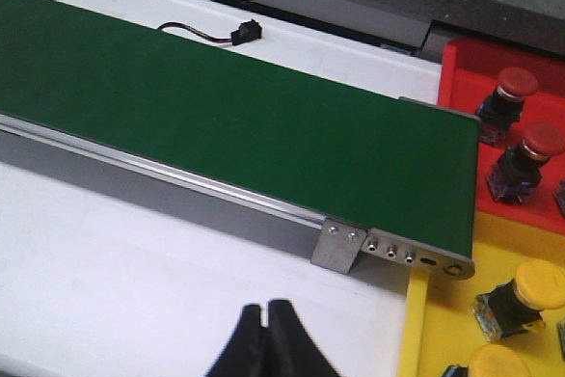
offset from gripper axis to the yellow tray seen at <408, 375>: 10 cm to the right, 16 cm down.
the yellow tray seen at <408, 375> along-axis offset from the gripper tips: 18 cm.
